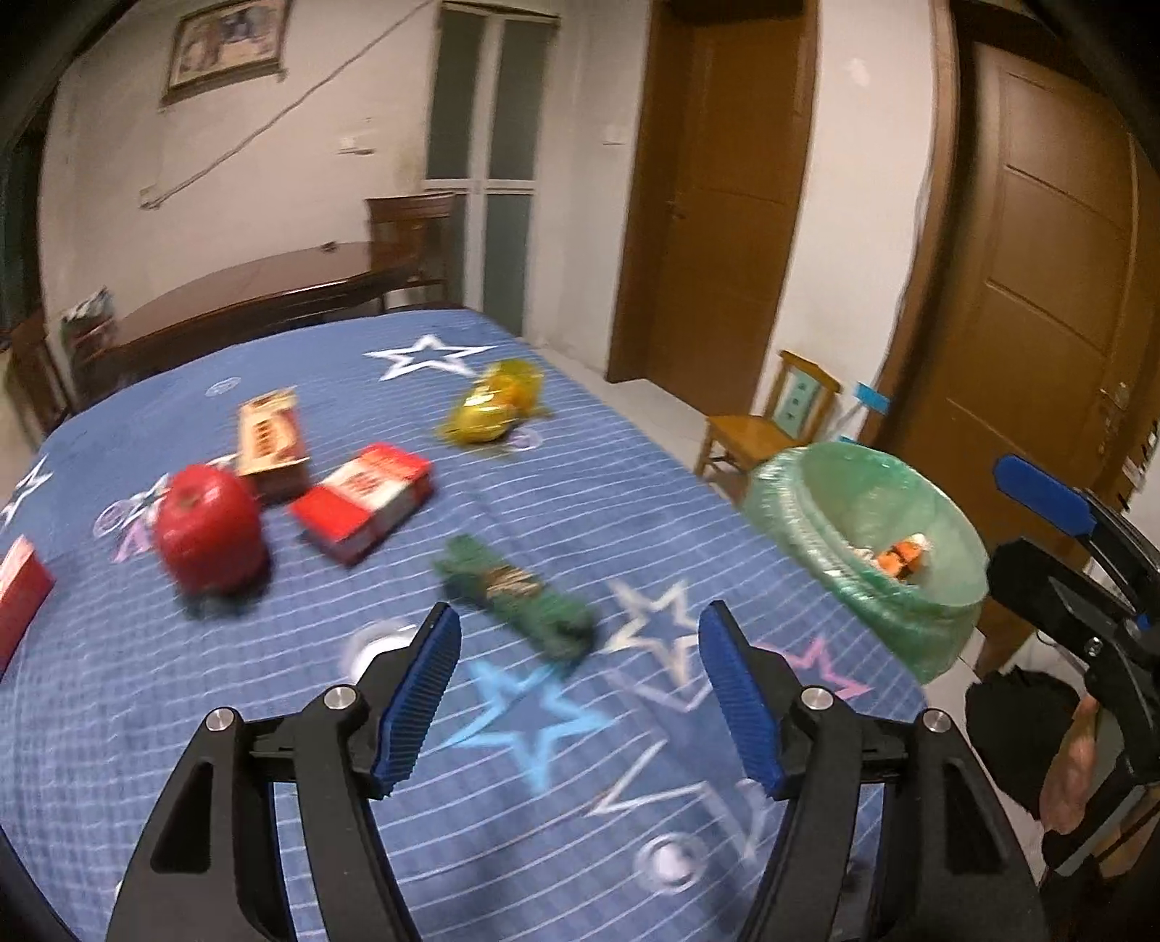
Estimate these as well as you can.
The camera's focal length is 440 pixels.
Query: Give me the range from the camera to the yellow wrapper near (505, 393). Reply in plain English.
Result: The z-distance from the camera to the yellow wrapper near (505, 393) is 13.5 inches.
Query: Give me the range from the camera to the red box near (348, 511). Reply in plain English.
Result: The z-distance from the camera to the red box near (348, 511) is 9.1 inches.
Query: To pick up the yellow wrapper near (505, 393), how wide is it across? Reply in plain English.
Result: The yellow wrapper near (505, 393) has a width of 1.8 inches.
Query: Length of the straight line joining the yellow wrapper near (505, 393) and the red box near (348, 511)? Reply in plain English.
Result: The vector from the yellow wrapper near (505, 393) to the red box near (348, 511) has a length of 6.3 inches.
